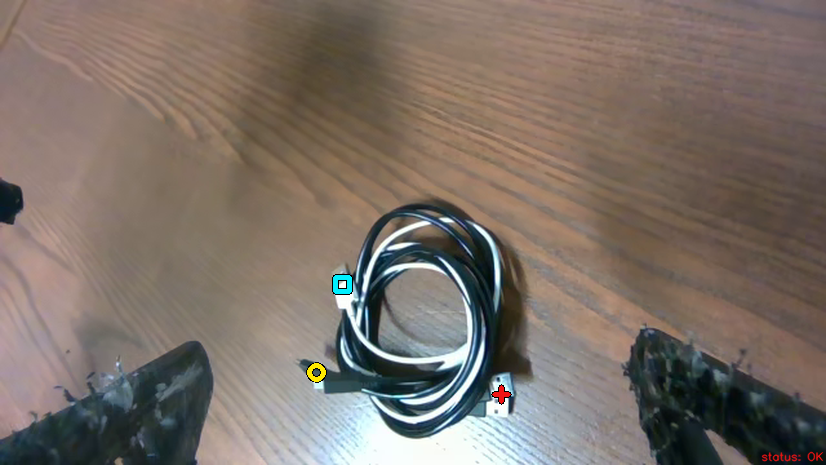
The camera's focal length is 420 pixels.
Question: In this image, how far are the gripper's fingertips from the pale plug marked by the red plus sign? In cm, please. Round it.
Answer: 14

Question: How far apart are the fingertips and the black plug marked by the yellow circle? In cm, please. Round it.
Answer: 17

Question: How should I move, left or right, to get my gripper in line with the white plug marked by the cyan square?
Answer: left

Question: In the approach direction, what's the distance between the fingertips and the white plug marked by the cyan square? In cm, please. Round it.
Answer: 15

